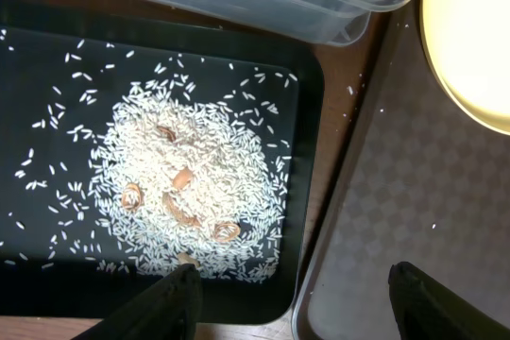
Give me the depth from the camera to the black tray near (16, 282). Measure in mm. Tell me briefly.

Somewhere near 220 millimetres.

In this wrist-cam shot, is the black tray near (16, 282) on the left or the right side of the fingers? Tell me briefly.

I'd say left.

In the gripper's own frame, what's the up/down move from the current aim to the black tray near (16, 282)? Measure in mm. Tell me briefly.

A correction of 98 millimetres down.

